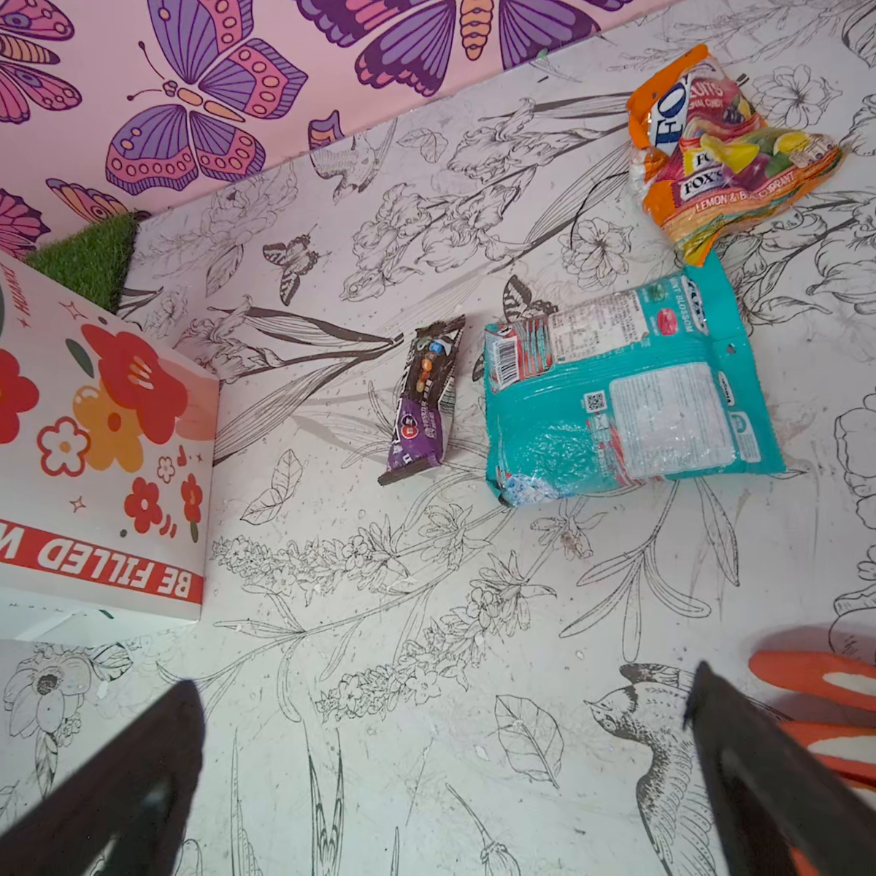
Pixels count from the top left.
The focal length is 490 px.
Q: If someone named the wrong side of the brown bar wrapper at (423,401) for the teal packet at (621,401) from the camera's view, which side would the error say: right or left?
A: left
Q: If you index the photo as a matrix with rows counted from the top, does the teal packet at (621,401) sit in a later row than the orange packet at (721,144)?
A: yes
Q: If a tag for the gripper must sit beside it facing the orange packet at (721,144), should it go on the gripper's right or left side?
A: right
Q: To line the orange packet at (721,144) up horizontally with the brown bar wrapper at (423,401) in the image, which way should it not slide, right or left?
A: right
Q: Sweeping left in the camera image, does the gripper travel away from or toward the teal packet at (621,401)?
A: away from
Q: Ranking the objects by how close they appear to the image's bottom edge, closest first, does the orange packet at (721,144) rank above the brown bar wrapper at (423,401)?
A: no
